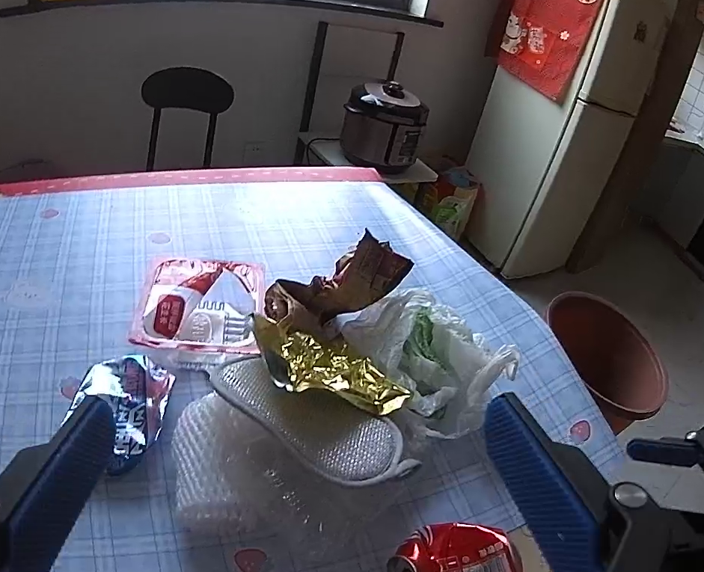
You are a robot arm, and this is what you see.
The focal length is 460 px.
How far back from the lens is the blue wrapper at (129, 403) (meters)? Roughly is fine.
0.36

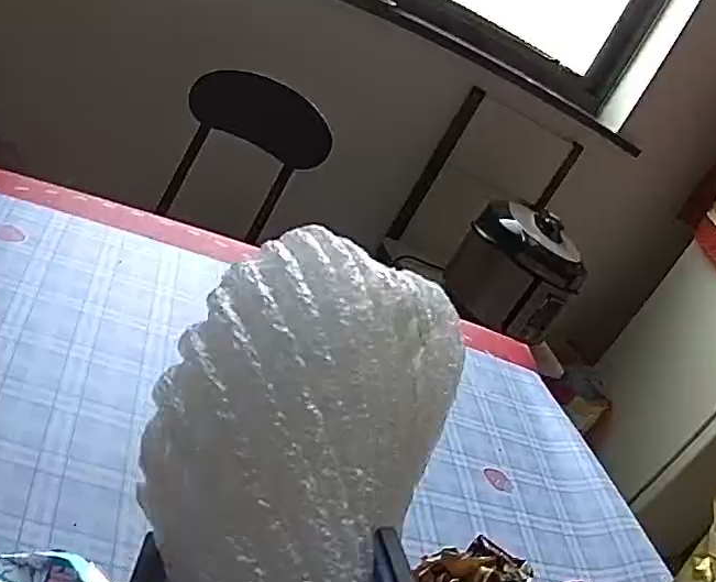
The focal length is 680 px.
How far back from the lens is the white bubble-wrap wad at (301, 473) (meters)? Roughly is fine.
0.10

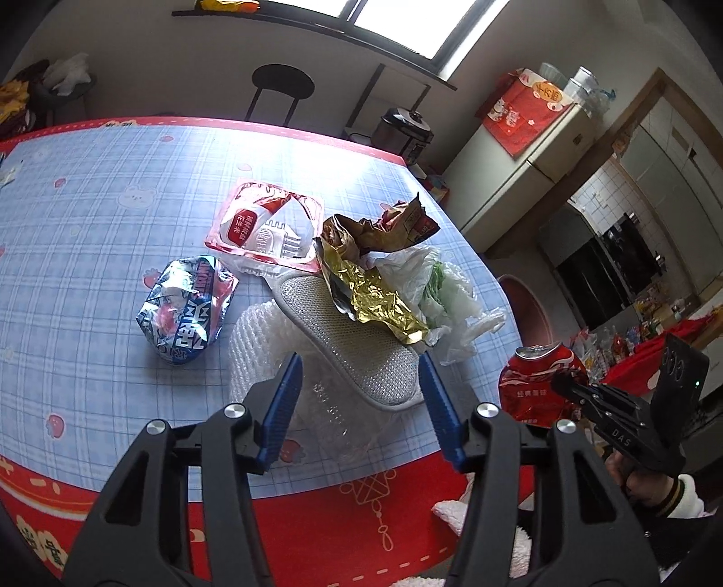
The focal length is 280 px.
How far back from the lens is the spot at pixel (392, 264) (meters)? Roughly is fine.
0.36

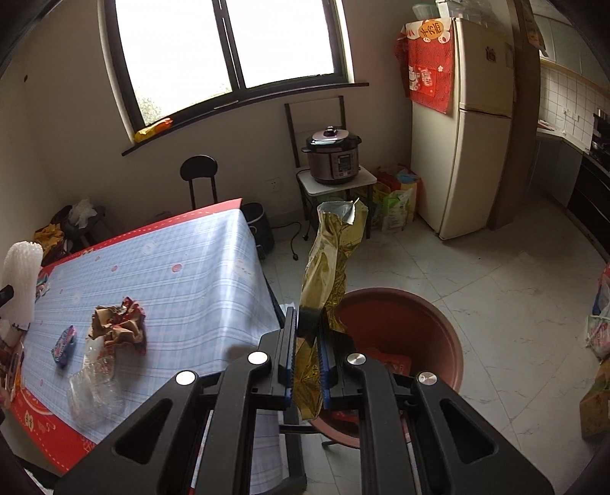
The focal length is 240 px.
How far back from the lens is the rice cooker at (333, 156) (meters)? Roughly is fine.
1.06

